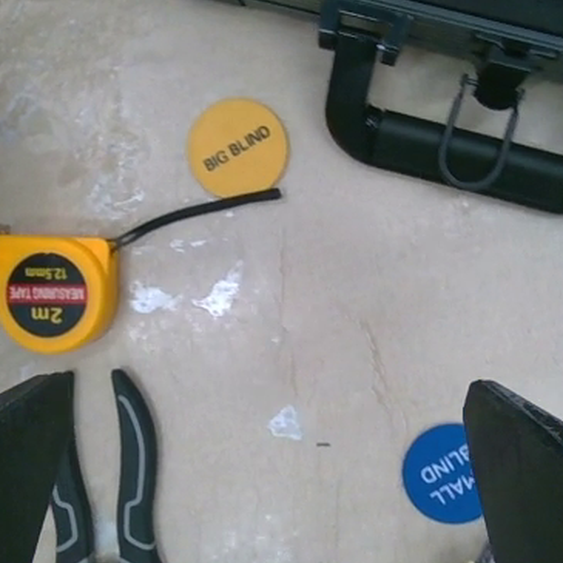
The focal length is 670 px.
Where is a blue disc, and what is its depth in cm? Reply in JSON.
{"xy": [441, 494], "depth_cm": 32.0}
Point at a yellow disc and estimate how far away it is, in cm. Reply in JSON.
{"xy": [238, 150], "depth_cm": 31.8}
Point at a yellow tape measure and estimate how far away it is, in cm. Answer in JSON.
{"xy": [51, 270], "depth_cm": 31.1}
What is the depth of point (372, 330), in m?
0.322
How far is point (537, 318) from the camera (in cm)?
31.5
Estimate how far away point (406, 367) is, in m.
0.321
